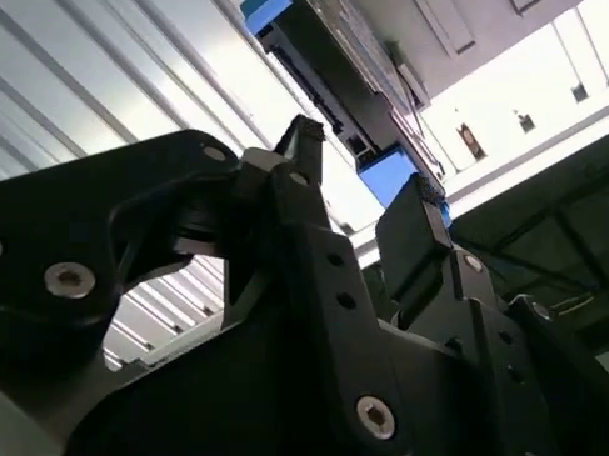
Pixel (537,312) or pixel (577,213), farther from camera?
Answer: pixel (577,213)
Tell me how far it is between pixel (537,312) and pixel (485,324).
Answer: roughly 28 millimeters
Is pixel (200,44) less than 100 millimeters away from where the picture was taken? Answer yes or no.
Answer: no
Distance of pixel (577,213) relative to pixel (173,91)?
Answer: roughly 1318 millimeters
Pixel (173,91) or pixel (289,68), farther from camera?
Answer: pixel (173,91)
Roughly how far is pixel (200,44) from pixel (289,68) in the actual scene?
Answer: roughly 174 millimeters
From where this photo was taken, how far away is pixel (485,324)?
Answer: roughly 94 millimeters
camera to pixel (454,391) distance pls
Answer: roughly 85 millimeters
